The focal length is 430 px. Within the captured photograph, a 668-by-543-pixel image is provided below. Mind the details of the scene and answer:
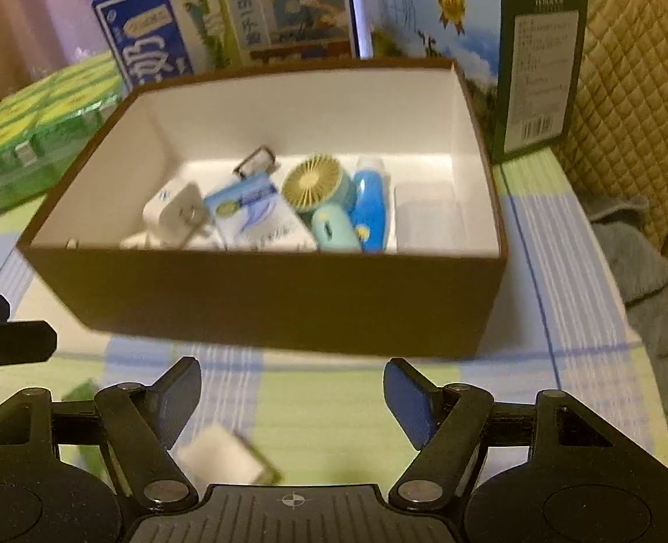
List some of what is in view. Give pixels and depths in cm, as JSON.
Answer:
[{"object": "white packet", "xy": [222, 454], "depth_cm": 25.6}]

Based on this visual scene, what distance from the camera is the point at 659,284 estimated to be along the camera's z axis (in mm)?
545

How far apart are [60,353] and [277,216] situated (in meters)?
0.243

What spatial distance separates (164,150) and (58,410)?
46.7cm

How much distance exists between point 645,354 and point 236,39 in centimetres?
49.3

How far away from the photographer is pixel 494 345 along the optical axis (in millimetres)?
313

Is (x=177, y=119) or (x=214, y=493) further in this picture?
(x=177, y=119)

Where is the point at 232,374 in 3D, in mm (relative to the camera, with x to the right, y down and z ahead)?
(-77, 80, 321)

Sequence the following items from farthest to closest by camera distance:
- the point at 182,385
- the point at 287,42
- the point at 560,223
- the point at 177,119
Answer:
the point at 177,119 > the point at 287,42 > the point at 560,223 > the point at 182,385

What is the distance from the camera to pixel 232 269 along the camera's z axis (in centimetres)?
24.8

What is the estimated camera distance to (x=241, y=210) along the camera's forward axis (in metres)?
0.372

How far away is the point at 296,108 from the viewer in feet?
1.394

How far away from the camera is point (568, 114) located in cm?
42.0

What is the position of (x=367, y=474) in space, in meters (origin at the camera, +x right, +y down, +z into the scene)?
(0.024, 0.133, 0.263)

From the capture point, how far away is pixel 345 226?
0.352 m

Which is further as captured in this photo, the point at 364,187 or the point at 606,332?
the point at 364,187

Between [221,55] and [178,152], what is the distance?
0.427 ft

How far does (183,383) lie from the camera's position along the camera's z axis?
4.42 inches
